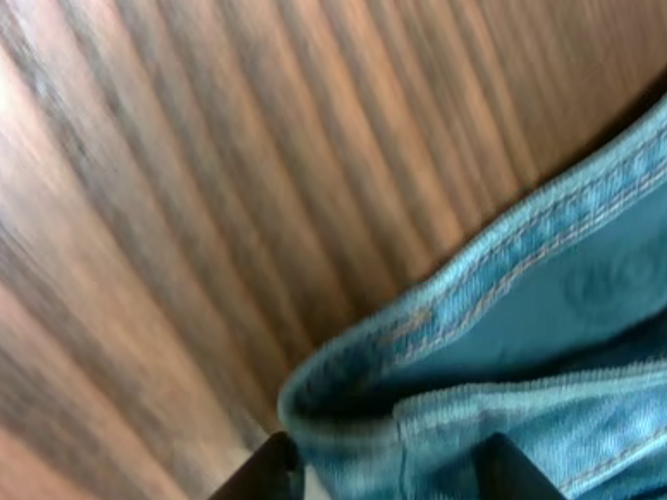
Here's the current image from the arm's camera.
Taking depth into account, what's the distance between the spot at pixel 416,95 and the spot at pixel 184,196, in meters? 0.039 m.
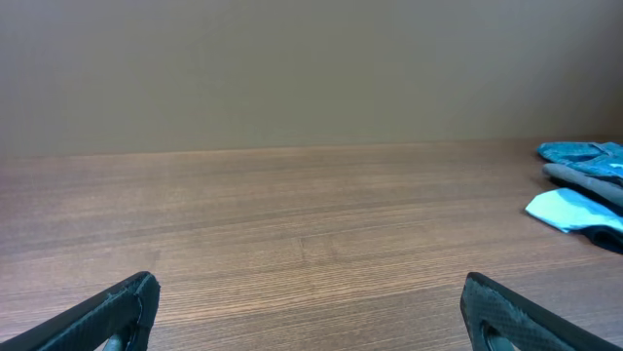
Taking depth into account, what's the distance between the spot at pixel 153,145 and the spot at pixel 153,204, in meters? 0.181 m.
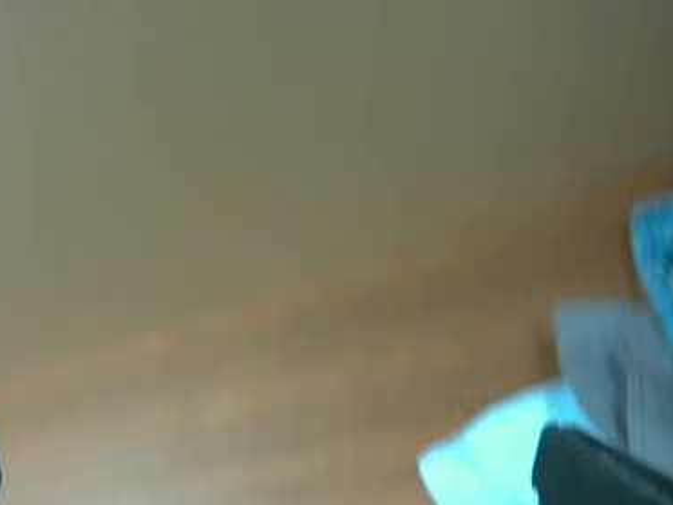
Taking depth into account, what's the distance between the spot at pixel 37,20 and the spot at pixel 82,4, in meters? 0.048 m.
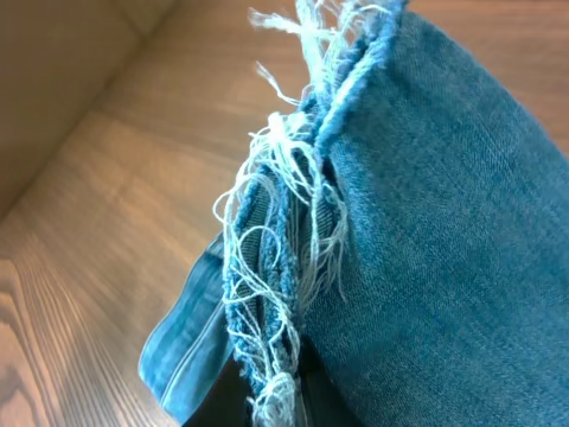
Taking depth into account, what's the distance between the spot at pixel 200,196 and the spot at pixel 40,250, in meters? 0.292 m.
